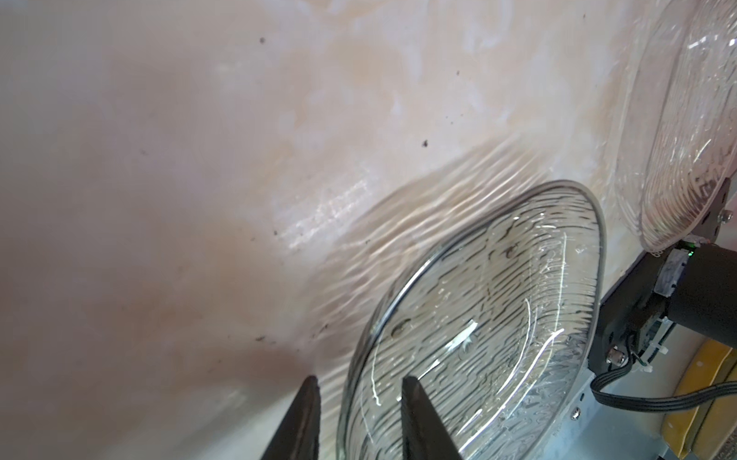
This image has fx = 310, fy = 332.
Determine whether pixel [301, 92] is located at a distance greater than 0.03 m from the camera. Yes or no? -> Yes
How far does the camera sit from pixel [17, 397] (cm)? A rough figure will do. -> Pixel [17, 397] appears at a camera distance of 7 cm.
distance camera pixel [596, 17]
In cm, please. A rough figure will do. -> The depth of pixel [596, 17] is 13 cm.
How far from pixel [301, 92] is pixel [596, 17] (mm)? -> A straight line from pixel [596, 17] to pixel [301, 92] would be 133 mm long.
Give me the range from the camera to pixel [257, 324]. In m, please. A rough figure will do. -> The range from the camera to pixel [257, 324] is 0.09 m.
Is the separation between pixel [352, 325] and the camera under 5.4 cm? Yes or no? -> No
